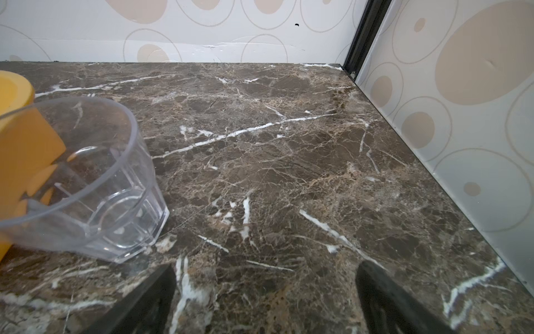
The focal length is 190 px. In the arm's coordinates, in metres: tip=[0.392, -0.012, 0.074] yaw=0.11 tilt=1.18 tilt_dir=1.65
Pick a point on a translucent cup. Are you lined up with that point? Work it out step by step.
Translucent cup: pixel (75, 199)
Where the gripper would land if lowered straight down: (259, 294)
Gap right in the picture: about -0.090 m
Gap up in the picture: about 0.023 m
Picture right, in the arm's axes = (cos(yaw), sin(yaw)) = (cos(0.11), sin(0.11)) = (0.994, 0.110)
Picture up, in the arm's axes = (-sin(yaw), cos(yaw)) = (-0.110, 0.994)
Move = gap right * picture right + gap up * picture up = -0.090 * (0.994, 0.110) + 0.023 * (-0.110, 0.994) = (-0.092, 0.013) m
Target = tip + move = (0.392, -0.012) + (-0.092, 0.013) = (0.300, 0.001) m
Length of the move = sqrt((-0.092)^2 + 0.013^2) = 0.093 m
Lined up (within 0.02 m)? 0.093 >= 0.02, so no
